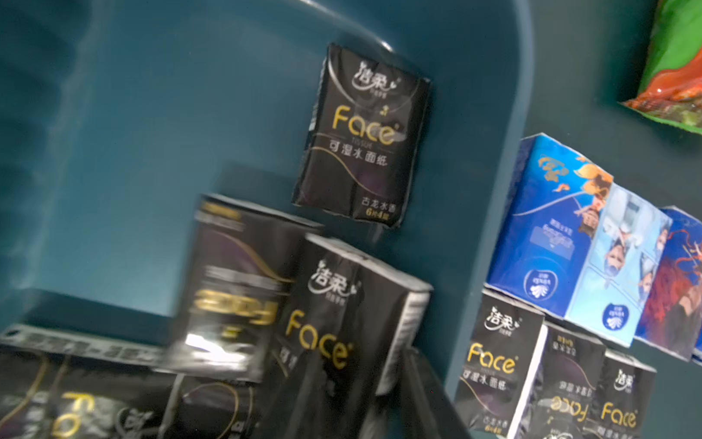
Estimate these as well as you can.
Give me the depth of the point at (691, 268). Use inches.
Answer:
7.0 in
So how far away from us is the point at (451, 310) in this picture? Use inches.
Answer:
3.8 in
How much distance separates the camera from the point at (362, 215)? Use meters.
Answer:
0.129 m
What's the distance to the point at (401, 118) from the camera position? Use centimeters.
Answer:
12.9 cm
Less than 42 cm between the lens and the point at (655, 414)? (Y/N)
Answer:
Y
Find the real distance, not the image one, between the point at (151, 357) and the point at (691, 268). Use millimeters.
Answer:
289 mm
